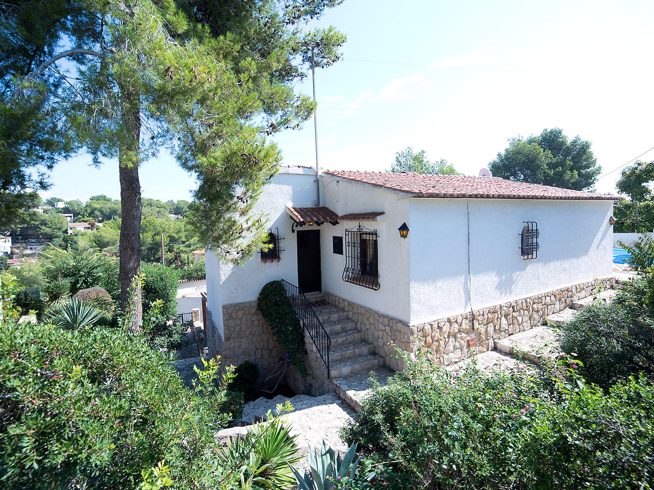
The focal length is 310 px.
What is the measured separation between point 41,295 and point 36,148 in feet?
34.2

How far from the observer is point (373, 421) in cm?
429

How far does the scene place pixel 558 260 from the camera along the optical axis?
33.6ft

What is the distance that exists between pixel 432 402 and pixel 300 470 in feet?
6.67

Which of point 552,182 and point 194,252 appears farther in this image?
point 194,252

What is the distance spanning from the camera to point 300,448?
4848 millimetres

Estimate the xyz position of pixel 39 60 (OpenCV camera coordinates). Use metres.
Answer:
(-5.60, -3.60, 5.96)

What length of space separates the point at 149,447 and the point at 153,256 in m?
44.7

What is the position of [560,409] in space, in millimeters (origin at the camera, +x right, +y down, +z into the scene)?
(2035, 1436, 2666)

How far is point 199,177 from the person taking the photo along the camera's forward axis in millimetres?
6355

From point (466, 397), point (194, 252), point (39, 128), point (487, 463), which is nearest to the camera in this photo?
point (487, 463)

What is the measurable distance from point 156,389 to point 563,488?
3.32 meters

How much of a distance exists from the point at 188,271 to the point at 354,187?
33.0 m

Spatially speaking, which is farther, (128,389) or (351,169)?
(351,169)

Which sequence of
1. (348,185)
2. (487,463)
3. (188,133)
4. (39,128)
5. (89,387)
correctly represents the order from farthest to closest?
(348,185) > (188,133) > (39,128) > (487,463) > (89,387)

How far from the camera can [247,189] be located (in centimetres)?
649

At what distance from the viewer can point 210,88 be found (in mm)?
5852

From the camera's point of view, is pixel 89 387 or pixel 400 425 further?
pixel 400 425

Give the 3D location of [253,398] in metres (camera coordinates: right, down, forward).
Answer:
(-2.12, 4.42, 8.81)

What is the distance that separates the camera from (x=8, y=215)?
578 centimetres

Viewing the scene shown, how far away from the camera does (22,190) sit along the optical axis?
575 cm

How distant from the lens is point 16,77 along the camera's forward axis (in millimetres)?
5117

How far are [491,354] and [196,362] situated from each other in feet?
34.9
